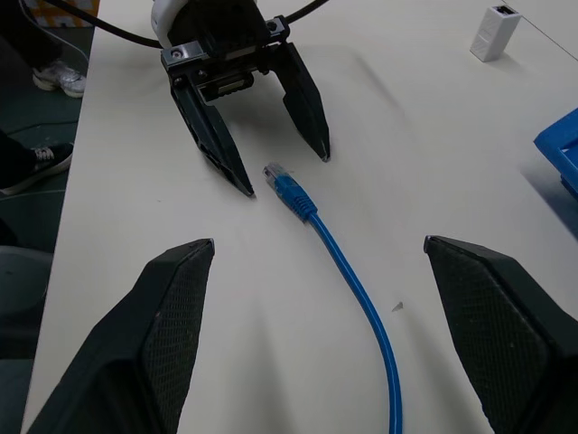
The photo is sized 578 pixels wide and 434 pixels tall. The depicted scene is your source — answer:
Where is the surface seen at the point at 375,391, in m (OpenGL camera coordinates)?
(0.039, -0.076, -0.154)

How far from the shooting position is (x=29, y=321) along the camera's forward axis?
0.293 metres

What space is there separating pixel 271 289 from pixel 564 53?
326 mm

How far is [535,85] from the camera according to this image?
277 millimetres

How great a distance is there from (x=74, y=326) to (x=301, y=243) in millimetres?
121

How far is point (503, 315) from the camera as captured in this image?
0.068m

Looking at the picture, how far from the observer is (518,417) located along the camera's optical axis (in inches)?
2.51

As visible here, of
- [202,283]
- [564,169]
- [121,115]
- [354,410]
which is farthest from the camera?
[121,115]

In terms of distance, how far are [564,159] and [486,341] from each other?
0.166m

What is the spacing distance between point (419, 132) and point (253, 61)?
121 mm

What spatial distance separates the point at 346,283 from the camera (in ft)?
0.597

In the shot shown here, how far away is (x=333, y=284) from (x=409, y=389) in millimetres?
58

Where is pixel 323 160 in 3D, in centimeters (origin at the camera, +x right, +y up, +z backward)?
(2.4, 3.6, -22.6)

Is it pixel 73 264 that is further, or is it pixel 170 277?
pixel 73 264

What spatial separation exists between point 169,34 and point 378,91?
15.4 cm

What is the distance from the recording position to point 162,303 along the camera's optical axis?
0.216 feet

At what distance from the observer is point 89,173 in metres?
0.227

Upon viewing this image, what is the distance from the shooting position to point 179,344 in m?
0.073

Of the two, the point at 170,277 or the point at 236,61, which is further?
the point at 236,61

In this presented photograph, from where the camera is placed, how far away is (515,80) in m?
0.280

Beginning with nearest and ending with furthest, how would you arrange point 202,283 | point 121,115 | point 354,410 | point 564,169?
point 202,283 < point 354,410 < point 564,169 < point 121,115

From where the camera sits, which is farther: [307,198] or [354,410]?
[307,198]

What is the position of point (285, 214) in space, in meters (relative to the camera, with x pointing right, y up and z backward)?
(0.000, 0.002, -0.204)
